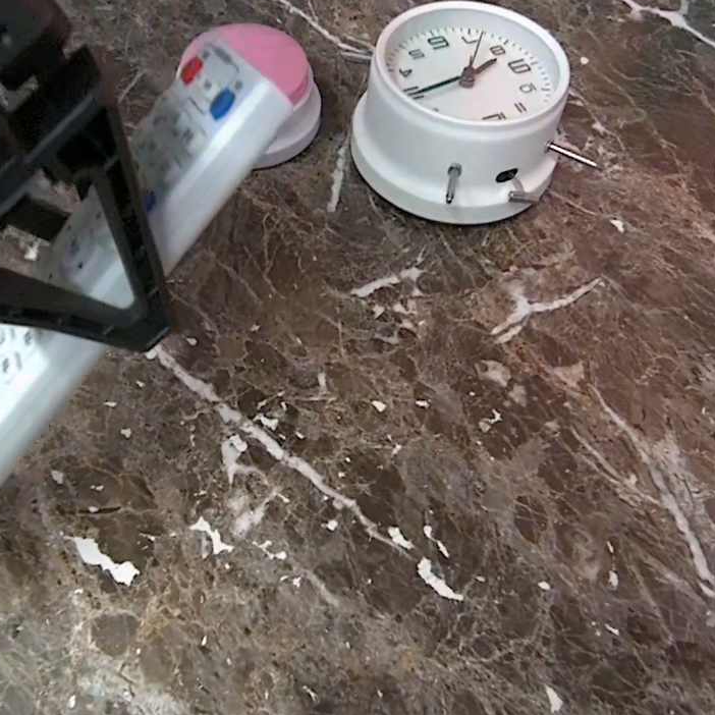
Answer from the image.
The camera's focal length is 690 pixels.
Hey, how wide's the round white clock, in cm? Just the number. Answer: 9.8
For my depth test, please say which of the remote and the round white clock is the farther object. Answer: round white clock
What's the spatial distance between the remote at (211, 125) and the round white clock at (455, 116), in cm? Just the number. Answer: 20.4
